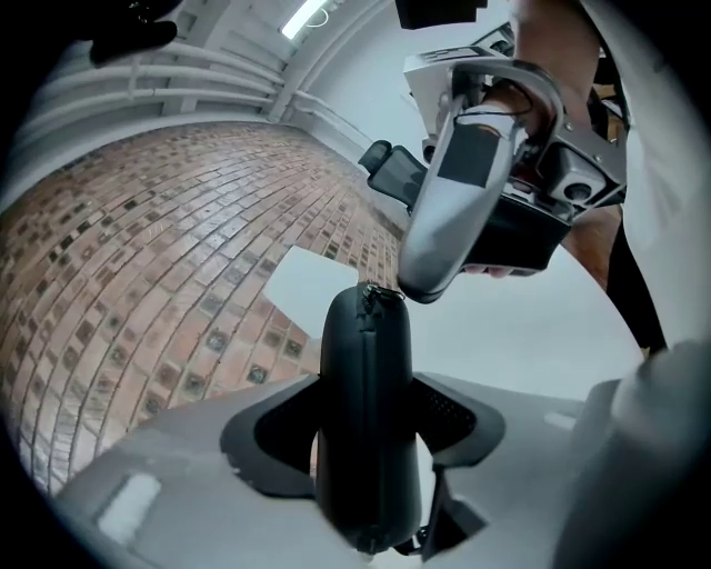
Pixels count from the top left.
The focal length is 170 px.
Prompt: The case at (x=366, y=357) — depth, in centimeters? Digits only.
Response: 9.3

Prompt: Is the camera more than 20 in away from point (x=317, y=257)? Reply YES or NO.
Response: NO.

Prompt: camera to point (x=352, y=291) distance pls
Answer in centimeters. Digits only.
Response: 10.8

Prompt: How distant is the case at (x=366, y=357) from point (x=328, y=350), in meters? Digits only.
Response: 0.026

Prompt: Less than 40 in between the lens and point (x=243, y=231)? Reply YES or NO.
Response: YES.

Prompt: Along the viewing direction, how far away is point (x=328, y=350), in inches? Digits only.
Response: 4.0

